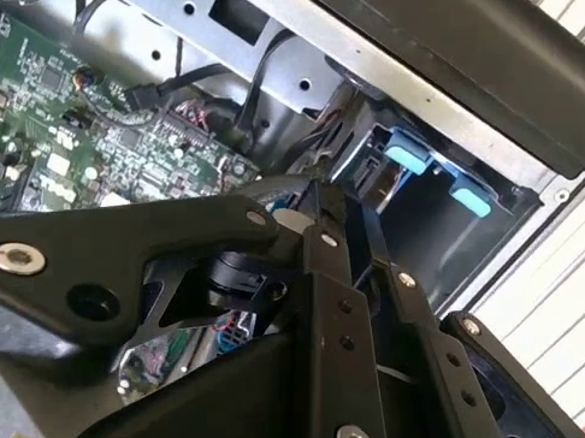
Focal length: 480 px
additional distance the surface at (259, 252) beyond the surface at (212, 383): 3.7cm.
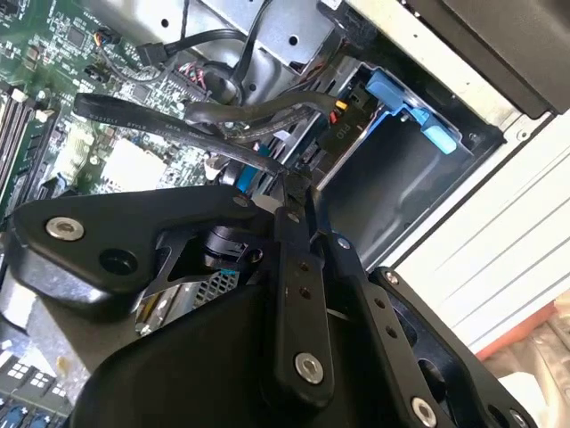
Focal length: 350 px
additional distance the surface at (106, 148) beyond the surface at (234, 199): 19.8cm.
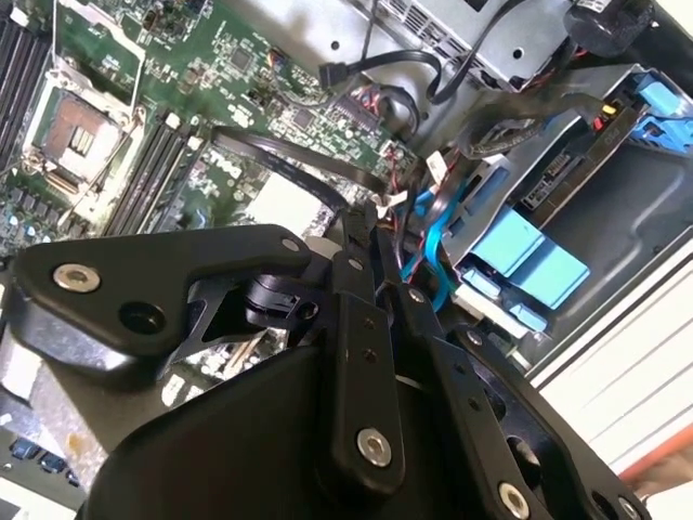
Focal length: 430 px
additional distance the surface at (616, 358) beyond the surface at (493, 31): 17.9cm.
